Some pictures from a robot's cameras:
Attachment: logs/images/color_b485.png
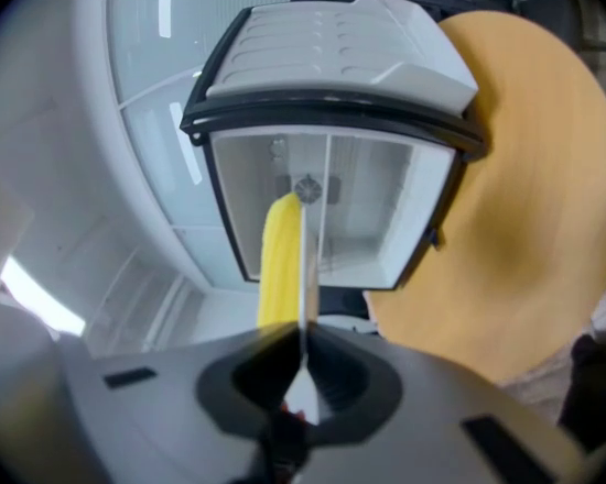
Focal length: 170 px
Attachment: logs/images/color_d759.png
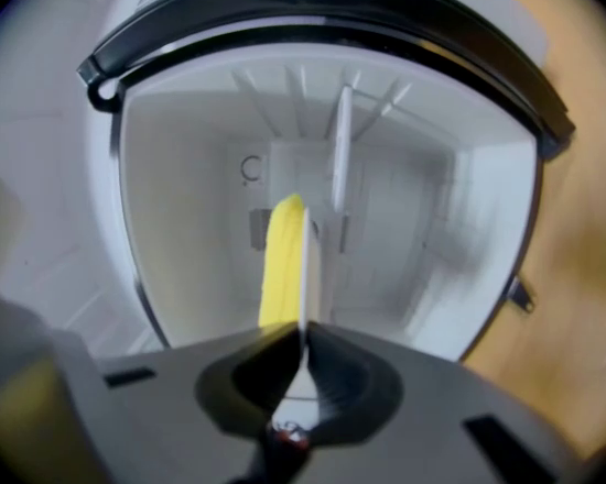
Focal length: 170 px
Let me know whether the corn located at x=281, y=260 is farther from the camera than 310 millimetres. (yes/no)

no

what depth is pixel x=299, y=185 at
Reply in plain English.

Roughly 288 millimetres from the viewpoint.

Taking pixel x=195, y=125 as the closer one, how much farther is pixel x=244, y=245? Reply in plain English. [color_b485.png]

Pixel x=244, y=245 sits 205 millimetres further back.

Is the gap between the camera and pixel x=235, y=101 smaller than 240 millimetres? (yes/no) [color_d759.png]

yes

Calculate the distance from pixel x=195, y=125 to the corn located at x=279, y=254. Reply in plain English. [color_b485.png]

Roughly 228 millimetres.

